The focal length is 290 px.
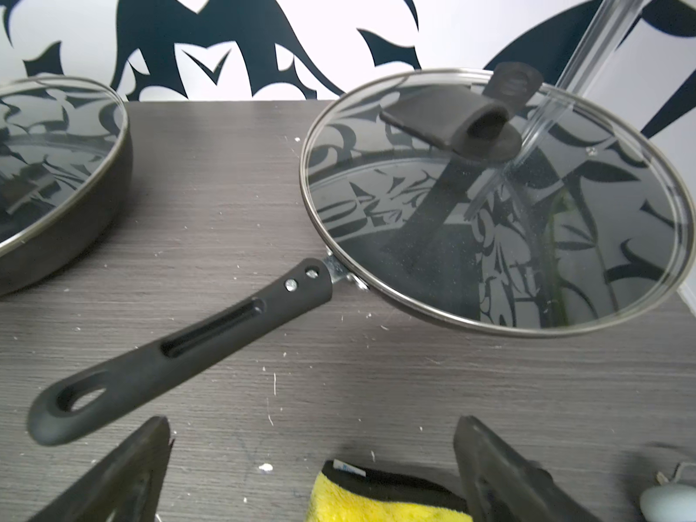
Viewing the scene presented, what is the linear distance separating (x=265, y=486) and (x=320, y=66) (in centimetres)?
53.0

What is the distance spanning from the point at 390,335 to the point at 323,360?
0.06 m

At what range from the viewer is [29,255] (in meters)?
0.23

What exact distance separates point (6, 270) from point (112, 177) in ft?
0.38

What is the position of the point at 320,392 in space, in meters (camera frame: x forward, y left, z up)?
(0.240, 0.024, -0.102)

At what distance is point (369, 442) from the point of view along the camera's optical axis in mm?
222

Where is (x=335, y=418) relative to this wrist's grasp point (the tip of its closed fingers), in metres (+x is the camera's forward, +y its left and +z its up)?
(0.136, 0.002, -0.065)

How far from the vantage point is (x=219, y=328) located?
0.545ft

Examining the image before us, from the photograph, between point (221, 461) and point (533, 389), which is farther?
point (533, 389)

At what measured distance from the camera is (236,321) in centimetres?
17.2

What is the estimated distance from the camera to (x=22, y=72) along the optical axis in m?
0.46

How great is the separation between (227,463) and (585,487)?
0.25 m

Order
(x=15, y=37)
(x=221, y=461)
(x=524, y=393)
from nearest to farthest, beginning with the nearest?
(x=221, y=461), (x=524, y=393), (x=15, y=37)

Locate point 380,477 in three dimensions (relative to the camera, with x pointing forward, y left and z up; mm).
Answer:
(201, -21, -138)

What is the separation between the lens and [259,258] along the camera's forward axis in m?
0.31

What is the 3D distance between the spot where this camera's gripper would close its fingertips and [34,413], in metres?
0.13

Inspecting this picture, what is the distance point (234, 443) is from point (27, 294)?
0.28 metres

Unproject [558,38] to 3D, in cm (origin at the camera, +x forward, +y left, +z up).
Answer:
(46.8, -30.8, 30.7)

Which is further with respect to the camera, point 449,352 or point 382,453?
point 449,352

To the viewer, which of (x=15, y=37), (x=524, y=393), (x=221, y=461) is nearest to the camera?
(x=221, y=461)

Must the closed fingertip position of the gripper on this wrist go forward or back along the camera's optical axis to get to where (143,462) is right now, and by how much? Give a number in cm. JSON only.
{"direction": "back", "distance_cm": 1.9}

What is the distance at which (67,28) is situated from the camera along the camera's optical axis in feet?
1.41

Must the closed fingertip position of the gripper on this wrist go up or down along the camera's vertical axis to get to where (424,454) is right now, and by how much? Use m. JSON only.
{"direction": "down", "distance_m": 0.081}

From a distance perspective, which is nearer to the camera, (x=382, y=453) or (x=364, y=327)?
(x=382, y=453)

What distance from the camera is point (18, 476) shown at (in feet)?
0.65

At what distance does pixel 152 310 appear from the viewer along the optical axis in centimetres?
27.6

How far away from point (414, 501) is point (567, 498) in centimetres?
15.2
